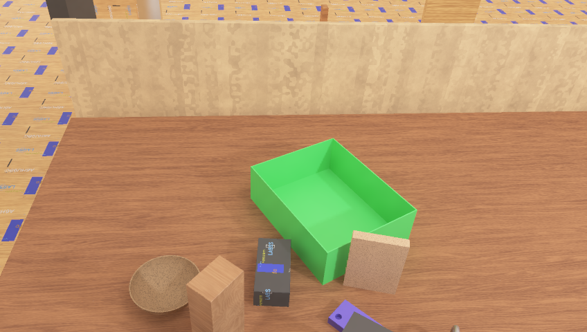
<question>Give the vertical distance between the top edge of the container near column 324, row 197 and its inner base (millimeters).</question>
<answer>94</answer>
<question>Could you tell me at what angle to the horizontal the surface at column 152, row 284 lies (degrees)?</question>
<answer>37</answer>
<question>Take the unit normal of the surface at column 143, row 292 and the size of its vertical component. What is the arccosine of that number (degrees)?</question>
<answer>40</answer>
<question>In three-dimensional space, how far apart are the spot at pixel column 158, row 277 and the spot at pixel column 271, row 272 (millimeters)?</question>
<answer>219</answer>
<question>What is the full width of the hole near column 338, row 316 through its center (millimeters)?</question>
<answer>12</answer>
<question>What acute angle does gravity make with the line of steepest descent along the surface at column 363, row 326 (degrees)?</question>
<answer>90</answer>
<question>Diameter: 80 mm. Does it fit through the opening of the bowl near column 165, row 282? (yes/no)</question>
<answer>yes</answer>
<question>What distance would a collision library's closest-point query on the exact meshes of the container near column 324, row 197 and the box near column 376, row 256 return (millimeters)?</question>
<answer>7</answer>
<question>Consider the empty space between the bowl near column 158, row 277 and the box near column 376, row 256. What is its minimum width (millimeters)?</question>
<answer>275</answer>
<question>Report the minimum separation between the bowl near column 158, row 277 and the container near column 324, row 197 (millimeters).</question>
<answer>206</answer>
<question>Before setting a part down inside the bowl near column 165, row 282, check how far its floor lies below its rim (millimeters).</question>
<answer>43</answer>
